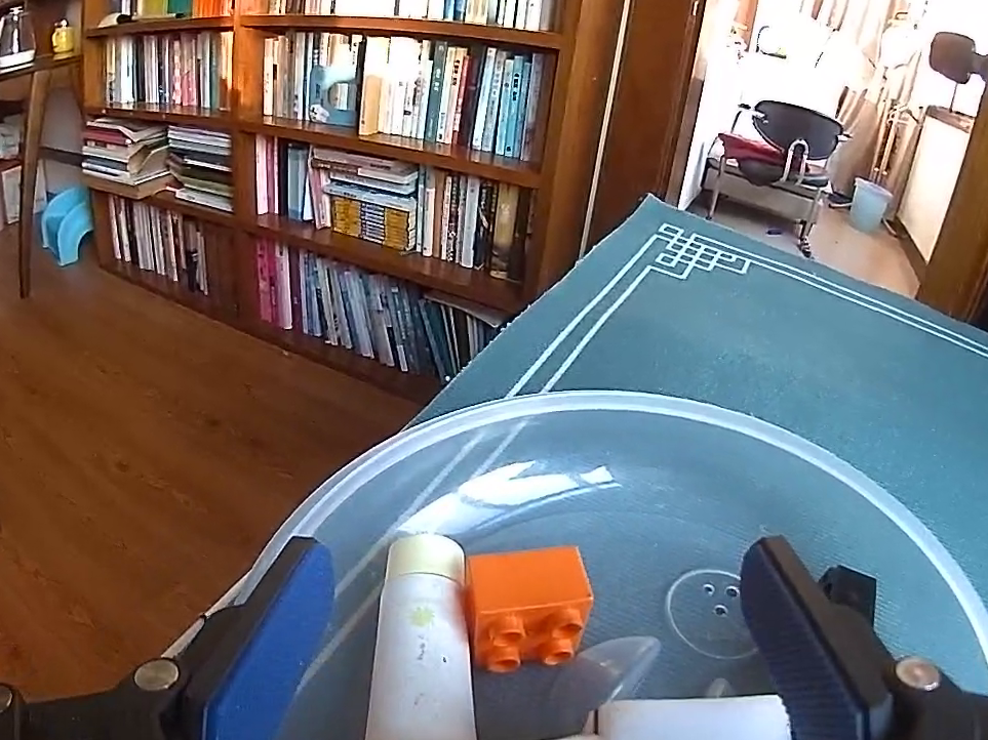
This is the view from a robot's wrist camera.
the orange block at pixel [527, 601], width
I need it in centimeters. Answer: 3 cm
